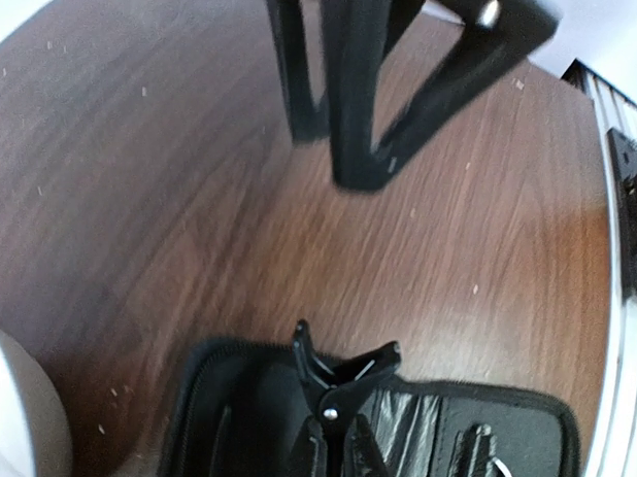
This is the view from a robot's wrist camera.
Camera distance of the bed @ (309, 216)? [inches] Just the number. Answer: not in the image
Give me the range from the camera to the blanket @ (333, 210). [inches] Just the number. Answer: not in this picture
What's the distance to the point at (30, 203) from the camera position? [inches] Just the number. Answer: 7
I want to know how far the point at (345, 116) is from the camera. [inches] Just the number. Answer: 3
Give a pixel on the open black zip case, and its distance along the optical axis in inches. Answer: (508, 432), 6 inches
